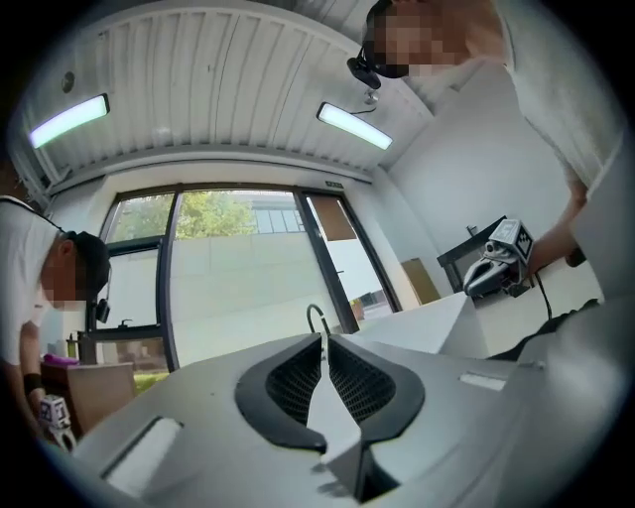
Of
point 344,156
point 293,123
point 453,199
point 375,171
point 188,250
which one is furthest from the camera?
point 375,171

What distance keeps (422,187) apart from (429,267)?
1.343 metres

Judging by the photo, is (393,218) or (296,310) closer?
(296,310)

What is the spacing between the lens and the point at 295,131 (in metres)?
1.625

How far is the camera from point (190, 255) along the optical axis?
118.6 centimetres

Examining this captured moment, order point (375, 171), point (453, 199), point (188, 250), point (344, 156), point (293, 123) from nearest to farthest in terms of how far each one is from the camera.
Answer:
point (188, 250), point (293, 123), point (453, 199), point (344, 156), point (375, 171)

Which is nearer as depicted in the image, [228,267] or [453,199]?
[228,267]

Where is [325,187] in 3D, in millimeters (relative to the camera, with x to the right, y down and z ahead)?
(102, -1167, 2417)

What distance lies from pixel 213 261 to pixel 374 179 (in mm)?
2981

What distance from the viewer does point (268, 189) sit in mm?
1947

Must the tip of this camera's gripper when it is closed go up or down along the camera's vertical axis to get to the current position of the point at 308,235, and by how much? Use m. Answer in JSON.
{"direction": "up", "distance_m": 0.307}

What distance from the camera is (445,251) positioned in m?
1.901

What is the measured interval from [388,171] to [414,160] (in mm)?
564

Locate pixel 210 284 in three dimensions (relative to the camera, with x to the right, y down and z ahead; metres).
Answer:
(-0.988, 0.263, 1.170)

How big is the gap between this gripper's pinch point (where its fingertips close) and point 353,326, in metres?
1.624

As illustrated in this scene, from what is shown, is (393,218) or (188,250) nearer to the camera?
(188,250)

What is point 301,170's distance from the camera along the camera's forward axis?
1.961 metres

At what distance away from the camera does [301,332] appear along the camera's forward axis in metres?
1.321

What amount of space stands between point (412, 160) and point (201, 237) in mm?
3350

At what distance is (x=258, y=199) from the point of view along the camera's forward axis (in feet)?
6.026

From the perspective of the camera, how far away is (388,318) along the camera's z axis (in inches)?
40.90

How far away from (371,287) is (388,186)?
1.866 metres

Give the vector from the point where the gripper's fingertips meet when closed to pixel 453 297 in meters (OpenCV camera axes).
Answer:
(0.731, 0.178, 0.537)

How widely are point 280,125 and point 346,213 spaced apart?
1640 mm

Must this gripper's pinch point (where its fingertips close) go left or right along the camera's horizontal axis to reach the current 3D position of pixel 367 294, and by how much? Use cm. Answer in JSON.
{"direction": "right", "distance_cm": 60.9}

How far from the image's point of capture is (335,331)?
4.797ft

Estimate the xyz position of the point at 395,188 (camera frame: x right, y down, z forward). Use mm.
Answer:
(1332, -1192, 2353)
